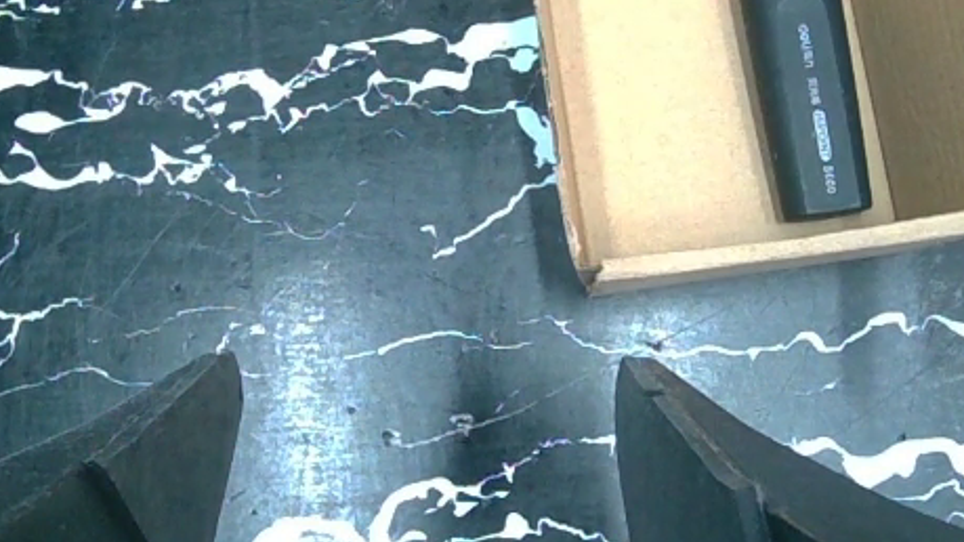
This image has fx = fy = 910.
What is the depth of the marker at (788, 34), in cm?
23.5
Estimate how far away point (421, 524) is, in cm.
25.6
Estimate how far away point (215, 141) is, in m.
0.276
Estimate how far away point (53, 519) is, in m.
0.083
